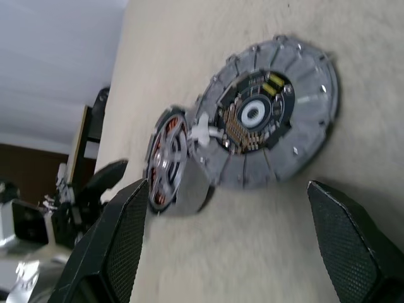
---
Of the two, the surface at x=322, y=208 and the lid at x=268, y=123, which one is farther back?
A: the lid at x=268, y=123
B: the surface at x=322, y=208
A: the lid at x=268, y=123

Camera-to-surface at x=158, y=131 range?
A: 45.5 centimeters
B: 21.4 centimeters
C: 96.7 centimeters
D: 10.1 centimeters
B: 21.4 centimeters

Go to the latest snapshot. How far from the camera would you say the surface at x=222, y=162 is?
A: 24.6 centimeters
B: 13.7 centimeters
B: 13.7 centimeters

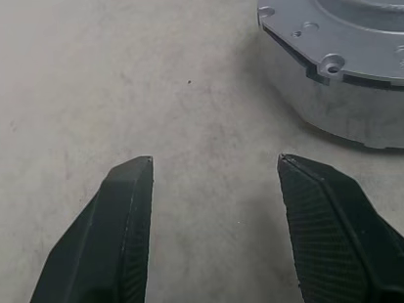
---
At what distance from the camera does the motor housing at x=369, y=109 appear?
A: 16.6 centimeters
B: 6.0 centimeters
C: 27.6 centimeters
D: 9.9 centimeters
D: 9.9 centimeters

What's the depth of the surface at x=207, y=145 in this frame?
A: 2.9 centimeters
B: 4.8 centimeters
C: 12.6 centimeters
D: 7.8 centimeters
C: 12.6 centimeters

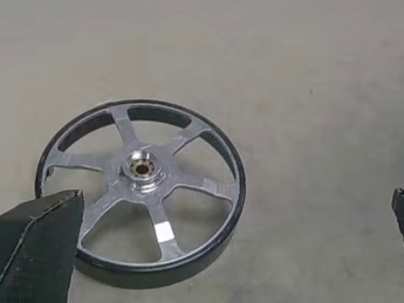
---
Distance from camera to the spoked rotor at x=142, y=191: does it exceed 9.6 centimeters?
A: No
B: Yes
B: Yes

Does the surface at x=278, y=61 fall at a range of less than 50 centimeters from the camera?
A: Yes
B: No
A: Yes

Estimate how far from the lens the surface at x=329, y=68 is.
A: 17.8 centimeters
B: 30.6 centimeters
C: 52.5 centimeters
B: 30.6 centimeters

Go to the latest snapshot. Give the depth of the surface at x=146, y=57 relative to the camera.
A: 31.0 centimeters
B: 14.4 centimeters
A: 31.0 centimeters

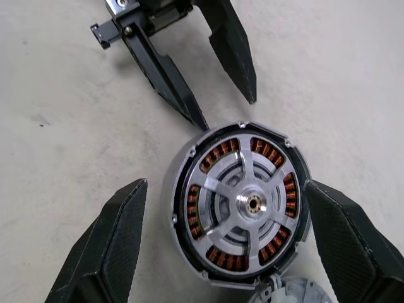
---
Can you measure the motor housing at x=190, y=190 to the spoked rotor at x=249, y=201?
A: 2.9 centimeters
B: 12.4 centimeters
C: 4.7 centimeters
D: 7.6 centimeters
A: 2.9 centimeters

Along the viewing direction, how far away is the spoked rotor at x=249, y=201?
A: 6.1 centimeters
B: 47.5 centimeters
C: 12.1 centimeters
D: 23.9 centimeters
C: 12.1 centimeters

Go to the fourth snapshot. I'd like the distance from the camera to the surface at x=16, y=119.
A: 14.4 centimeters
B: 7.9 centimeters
A: 14.4 centimeters

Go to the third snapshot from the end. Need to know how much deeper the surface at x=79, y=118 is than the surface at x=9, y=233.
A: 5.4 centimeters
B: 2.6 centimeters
B: 2.6 centimeters

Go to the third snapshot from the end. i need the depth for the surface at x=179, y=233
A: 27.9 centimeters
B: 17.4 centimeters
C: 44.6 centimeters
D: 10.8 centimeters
D: 10.8 centimeters

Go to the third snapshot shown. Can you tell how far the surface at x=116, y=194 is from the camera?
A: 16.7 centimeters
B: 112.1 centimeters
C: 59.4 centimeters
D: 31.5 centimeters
A: 16.7 centimeters

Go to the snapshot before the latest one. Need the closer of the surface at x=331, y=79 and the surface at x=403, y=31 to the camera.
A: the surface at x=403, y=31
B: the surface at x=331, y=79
B: the surface at x=331, y=79

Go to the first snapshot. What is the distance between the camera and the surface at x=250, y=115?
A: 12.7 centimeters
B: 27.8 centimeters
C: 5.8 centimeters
A: 12.7 centimeters

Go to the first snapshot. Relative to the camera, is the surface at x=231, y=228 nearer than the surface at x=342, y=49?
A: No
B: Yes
A: No

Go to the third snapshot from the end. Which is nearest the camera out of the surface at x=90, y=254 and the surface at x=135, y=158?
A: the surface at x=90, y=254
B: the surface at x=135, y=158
A: the surface at x=90, y=254

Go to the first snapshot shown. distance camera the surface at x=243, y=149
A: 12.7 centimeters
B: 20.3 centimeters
A: 12.7 centimeters

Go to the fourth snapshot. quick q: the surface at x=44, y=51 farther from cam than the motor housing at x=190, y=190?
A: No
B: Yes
B: Yes

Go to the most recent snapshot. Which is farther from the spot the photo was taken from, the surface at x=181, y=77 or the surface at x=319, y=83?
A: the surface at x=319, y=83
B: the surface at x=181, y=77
A: the surface at x=319, y=83

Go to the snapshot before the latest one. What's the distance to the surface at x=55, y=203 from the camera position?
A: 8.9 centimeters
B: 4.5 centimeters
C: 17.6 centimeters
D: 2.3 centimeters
A: 8.9 centimeters

